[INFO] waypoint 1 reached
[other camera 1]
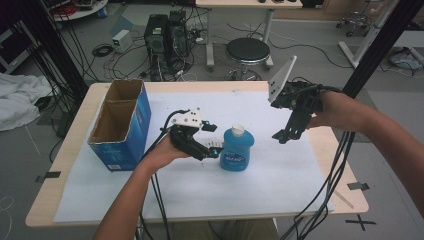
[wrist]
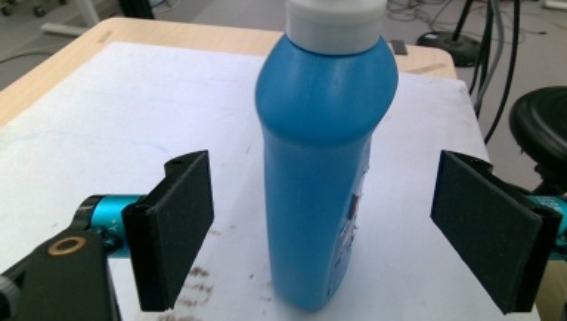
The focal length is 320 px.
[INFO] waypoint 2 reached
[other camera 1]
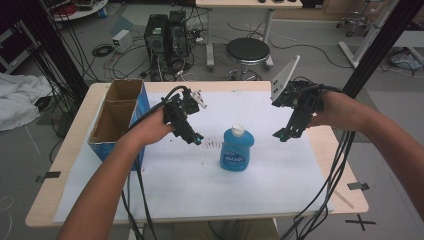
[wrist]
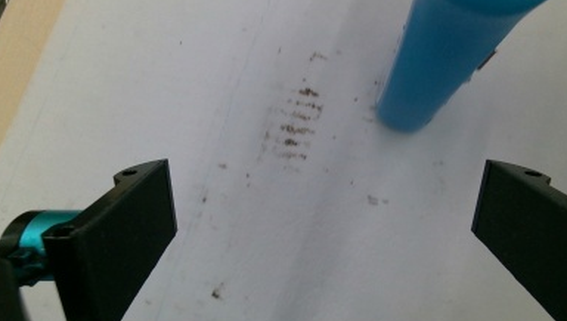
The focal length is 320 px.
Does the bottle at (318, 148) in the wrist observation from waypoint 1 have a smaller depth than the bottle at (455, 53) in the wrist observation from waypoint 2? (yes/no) Yes
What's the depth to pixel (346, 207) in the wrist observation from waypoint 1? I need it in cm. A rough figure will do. Approx. 14 centimetres
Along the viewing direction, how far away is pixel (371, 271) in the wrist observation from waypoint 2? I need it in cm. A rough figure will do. Approx. 24 centimetres
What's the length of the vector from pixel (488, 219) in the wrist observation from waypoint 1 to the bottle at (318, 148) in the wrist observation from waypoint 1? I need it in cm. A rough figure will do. Approx. 5 centimetres
